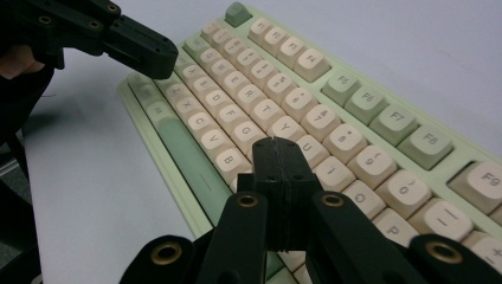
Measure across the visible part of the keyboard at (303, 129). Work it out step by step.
Physical size: about 22.4 cm
Endpoints: (128, 109), (483, 150)
Size in the image = sqrt((483 - 128)^2 + (150 - 109)^2) = 357 px
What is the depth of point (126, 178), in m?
0.191
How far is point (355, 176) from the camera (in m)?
0.132
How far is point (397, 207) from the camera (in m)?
0.118
